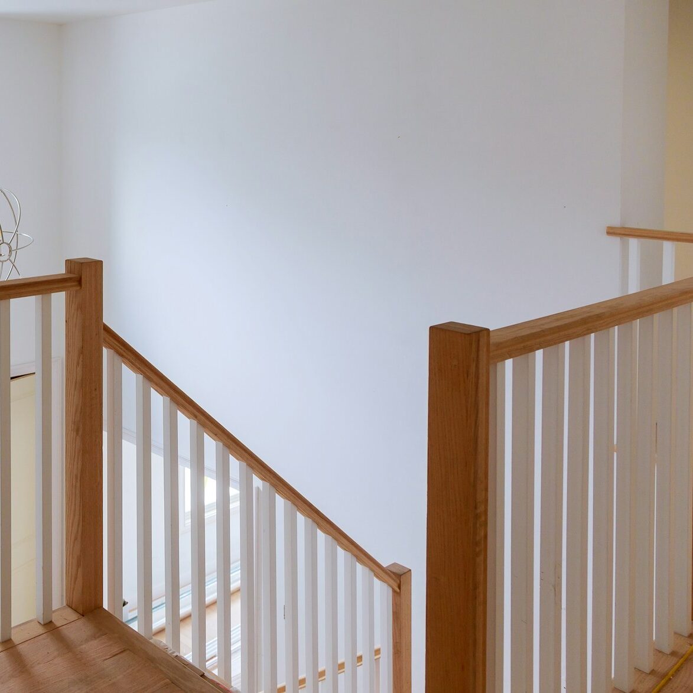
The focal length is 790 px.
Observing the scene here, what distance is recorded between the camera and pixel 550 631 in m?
1.30

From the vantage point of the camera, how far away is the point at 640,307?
143 centimetres

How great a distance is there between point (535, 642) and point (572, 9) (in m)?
2.75

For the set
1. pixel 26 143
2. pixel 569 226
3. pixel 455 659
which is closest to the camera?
pixel 455 659

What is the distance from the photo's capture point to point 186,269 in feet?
18.5

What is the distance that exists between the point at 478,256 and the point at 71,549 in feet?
8.64

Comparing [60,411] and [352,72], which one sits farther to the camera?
[352,72]

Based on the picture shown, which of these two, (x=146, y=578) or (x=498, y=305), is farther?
(x=498, y=305)

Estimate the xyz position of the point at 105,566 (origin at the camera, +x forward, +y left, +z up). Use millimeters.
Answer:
(5859, 1799, -1640)

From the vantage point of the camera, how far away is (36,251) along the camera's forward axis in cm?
658

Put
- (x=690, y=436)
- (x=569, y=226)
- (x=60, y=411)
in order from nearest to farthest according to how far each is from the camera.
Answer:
1. (x=690, y=436)
2. (x=60, y=411)
3. (x=569, y=226)

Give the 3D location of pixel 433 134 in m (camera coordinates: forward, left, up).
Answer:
(4.16, -0.46, 1.12)

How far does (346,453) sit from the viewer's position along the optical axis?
15.9 ft

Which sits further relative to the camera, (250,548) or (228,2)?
(228,2)

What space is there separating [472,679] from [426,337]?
335 centimetres

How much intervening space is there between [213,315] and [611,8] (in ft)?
10.5

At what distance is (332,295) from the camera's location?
15.6 ft

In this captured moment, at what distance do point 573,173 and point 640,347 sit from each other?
7.72 feet

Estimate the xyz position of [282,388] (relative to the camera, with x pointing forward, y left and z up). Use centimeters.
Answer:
(512, 42, -27)

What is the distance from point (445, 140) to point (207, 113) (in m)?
1.95

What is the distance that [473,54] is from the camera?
3.92 meters

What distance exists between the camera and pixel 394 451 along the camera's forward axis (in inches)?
180

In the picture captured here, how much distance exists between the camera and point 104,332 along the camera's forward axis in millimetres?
2072
